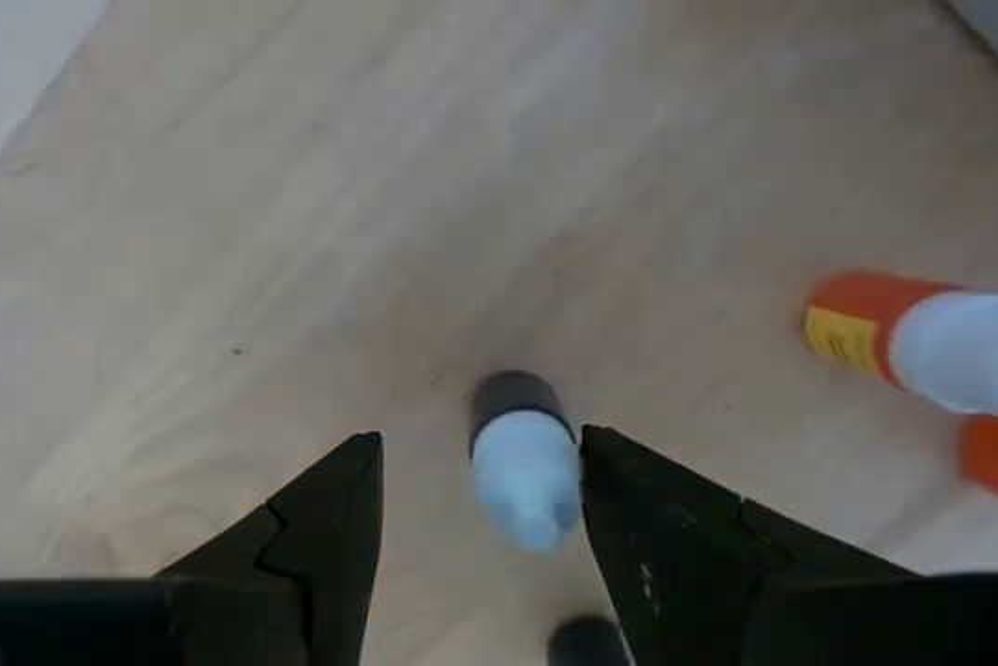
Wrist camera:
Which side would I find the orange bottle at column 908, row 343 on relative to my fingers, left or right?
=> Right, judging by the image.
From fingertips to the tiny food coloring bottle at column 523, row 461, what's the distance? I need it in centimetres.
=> Something like 2.3 cm.
